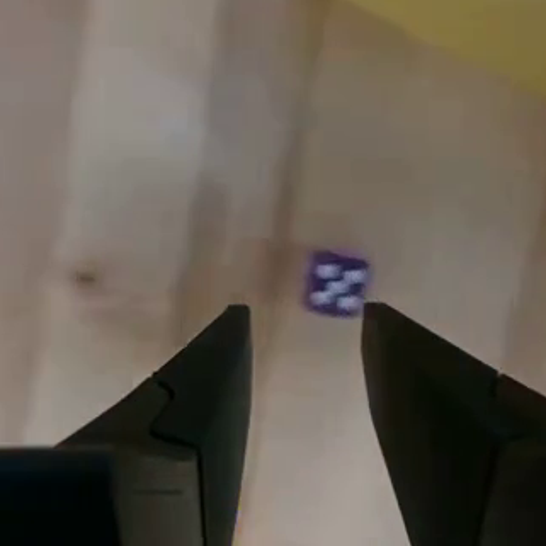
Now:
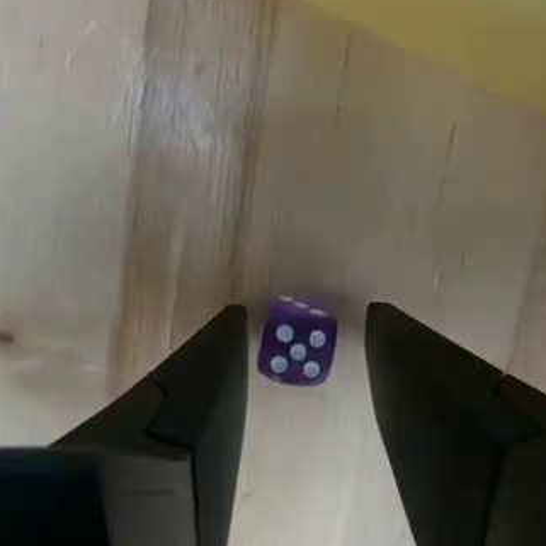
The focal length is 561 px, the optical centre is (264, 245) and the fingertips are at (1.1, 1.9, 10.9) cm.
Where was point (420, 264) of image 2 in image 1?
[437, 229]
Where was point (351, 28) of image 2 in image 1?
[387, 26]
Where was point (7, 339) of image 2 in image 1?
[89, 280]
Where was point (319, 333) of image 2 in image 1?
[355, 272]
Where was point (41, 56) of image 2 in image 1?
[132, 50]
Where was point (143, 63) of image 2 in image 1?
[212, 58]
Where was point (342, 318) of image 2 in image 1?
[372, 263]
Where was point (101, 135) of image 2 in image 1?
[175, 117]
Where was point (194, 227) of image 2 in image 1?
[250, 194]
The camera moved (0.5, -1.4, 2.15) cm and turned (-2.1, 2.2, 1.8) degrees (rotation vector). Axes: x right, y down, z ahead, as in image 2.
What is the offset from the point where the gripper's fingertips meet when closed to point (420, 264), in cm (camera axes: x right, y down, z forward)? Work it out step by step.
In image 1: (437, 229)
Lens distortion: small
Corrected for the turn = (437, 229) rotated by (2.1, -2.2, -1.8) degrees = (413, 204)
Shift in y = 204 - 264 = -60 px
Pixels from centre = 204 - 245 = -41 px
Depth = (focal length * move down - pixels from centre * move ahead) / shift = (561 * (-1.4) - (-41) * 2.15) / (-60) = (-785.4 - (-88.15)) / (-60) = -697.25 / (-60) = 11.6 cm
Right of the camera = (x - centre x) * depth / focal length = (420 - 264) * 11.6 / 561 = 3.2 cm
Down from the camera = (y - centre y) * depth / focal length = (264 - 245) * 11.6 / 561 = 0.4 cm
Offset = (right, down, depth) - fingertips = (3.2, 0.4, 11.6) - (1.1, 1.9, 10.9) = (2.1, -1.5, 0.7) cm
Between the fingers? maybe
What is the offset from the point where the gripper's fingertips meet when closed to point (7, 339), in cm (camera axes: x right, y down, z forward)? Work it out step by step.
In image 1: (89, 280)
Lens distortion: small
Corrected for the turn = (89, 280) rotated by (2.1, -2.2, -1.8) degrees = (66, 266)
Shift in y = 266 - 339 = -73 px
Pixels from centre = 266 - 245 = 21 px
Depth = (focal length * move down - pixels from centre * move ahead) / shift = (561 * (-1.4) - 21 * 2.15) / (-73) = (-785.4 - 45.15) / (-73) = -830.55 / (-73) = 11.4 cm
Right of the camera = (x - centre x) * depth / focal length = (7 - 264) * 11.4 / 561 = -5.2 cm
Down from the camera = (y - centre y) * depth / focal length = (339 - 245) * 11.4 / 561 = 1.9 cm
Offset = (right, down, depth) - fingertips = (-5.2, 1.9, 11.4) - (1.1, 1.9, 10.9) = (-6.3, 0.0, 0.5) cm
Between the fingers? no
